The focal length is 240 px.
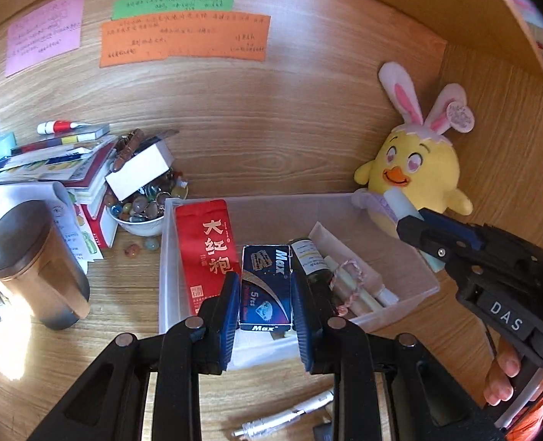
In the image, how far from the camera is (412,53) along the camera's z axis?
0.853 ft

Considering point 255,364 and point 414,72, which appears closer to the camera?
point 255,364

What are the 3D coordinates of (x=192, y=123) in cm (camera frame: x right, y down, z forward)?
(-10.3, -12.7, 27.9)

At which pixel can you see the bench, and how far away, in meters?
(125,305), 0.206 meters

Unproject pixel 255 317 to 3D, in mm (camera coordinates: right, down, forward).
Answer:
(-8, 48, 109)

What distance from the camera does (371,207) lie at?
29.8 centimetres

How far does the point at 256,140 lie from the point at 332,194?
0.132 m

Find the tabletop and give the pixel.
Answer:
(17, 354)

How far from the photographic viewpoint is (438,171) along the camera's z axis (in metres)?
0.257

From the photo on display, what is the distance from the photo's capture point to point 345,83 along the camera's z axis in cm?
28.9

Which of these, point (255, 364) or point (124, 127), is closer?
point (255, 364)

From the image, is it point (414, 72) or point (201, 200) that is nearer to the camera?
point (201, 200)

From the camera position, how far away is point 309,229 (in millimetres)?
309

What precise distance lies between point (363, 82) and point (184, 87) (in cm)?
25.4

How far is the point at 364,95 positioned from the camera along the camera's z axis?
306 millimetres

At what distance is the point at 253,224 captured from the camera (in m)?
0.275

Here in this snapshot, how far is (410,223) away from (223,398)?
205 millimetres

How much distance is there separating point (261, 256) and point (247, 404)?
144mm

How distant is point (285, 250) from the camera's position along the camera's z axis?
13.6cm

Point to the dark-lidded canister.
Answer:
[33,263]
